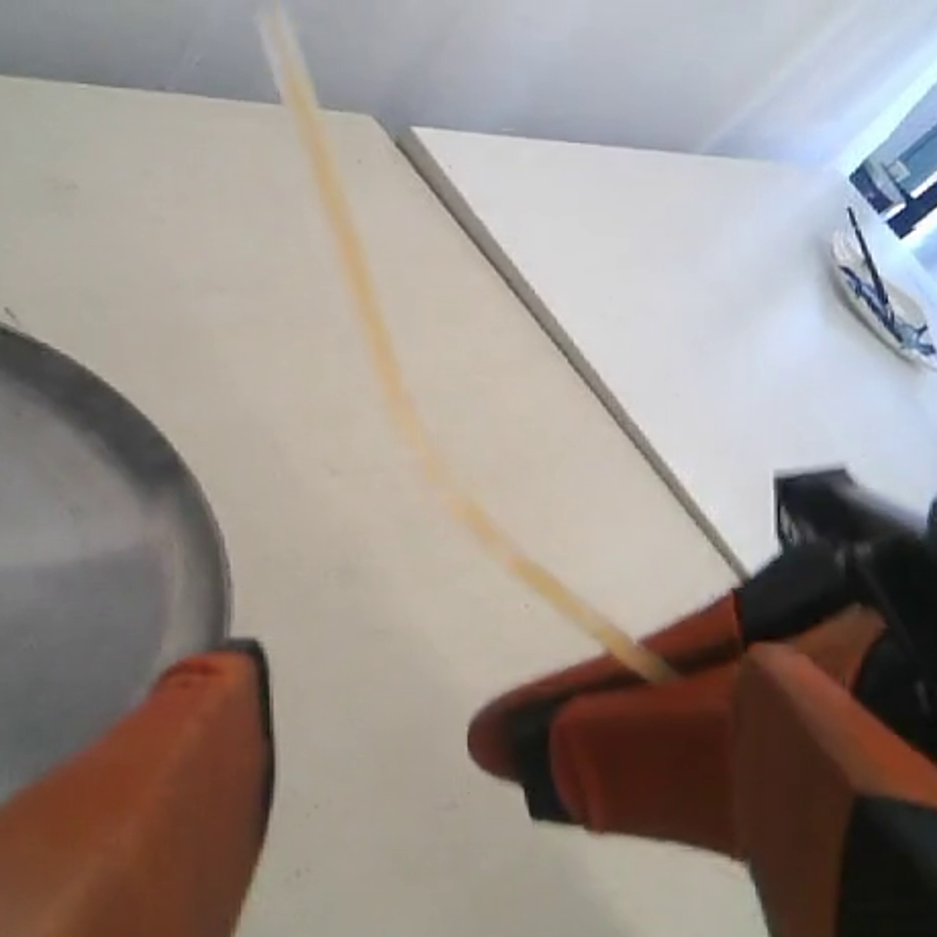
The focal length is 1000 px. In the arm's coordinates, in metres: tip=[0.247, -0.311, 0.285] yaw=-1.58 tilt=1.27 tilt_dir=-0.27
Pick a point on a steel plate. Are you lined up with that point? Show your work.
Steel plate: at (35, 554)
Spot straight below the gripper: below the picture
Error right in the picture: about -0.010 m
Error up in the picture: about 0.213 m
Picture right, in the arm's axes = (cos(yaw), sin(yaw)) = (cos(-1.58), sin(-1.58)) = (-0.009, -1.000)
Picture up, in the arm's axes = (-sin(yaw), cos(yaw)) = (1.000, -0.009)
Move = error right * picture right + error up * picture up = -0.010 * (-0.009, -1.000) + 0.213 * (1.000, -0.009) = (0.213, 0.008) m
New position = tip + move = (0.247, -0.311) + (0.213, 0.008) = (0.460, -0.303) m
Length of the move = sqrt(0.213^2 + 0.008^2) = 0.213 m
Lined up (within 0.02 m)? 0.213 >= 0.02, so no
